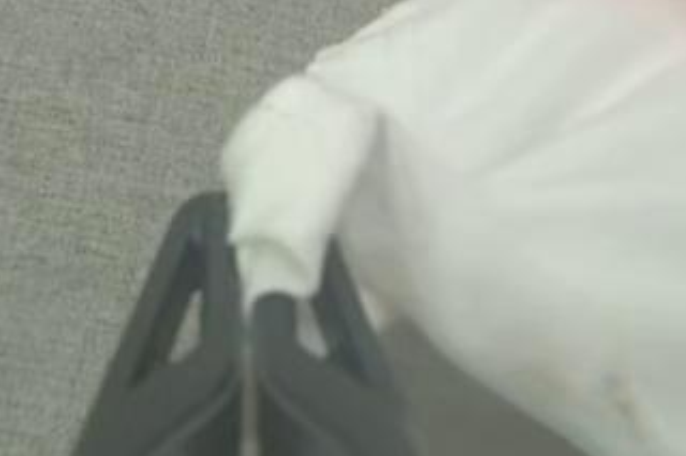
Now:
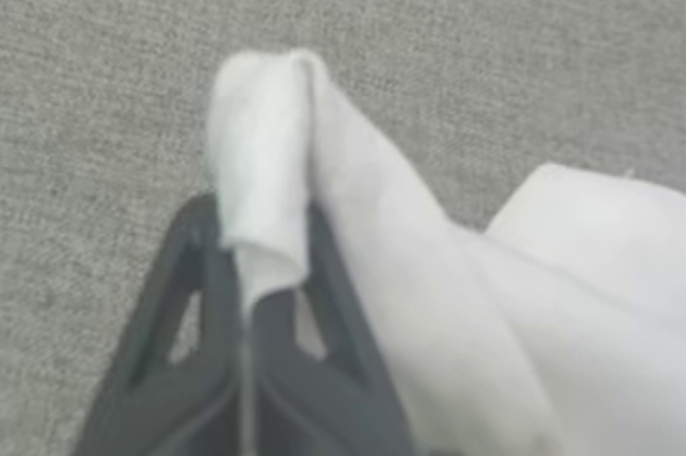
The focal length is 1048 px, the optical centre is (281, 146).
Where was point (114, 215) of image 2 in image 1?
hidden
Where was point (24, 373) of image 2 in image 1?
out of view
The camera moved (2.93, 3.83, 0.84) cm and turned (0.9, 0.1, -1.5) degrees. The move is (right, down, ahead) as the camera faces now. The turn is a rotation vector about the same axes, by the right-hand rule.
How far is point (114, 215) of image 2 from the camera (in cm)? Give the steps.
Match in image 1: hidden, so can't triangulate
Estimated depth ≈ 16.2 cm
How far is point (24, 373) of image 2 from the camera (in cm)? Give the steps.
Match in image 1: out of view, so can't triangulate
Estimated depth ≈ 14.5 cm
